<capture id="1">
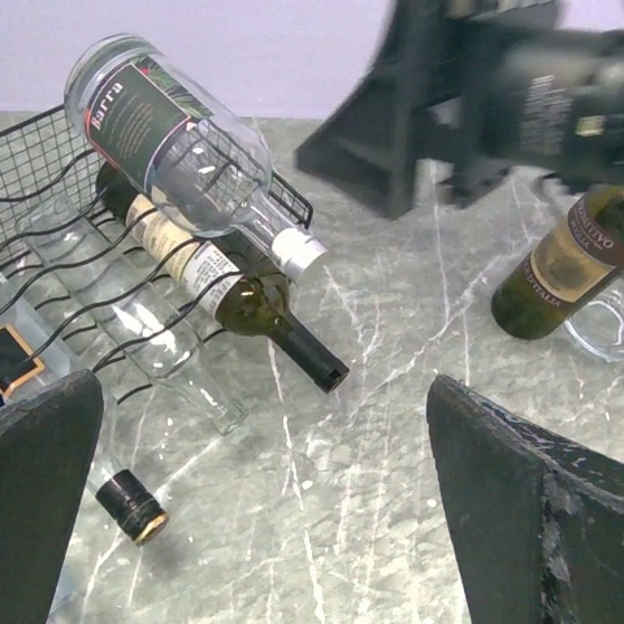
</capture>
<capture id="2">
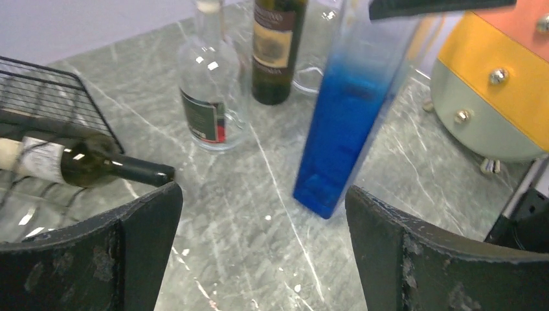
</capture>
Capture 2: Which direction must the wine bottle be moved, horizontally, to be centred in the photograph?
Right
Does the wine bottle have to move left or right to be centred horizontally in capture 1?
Left
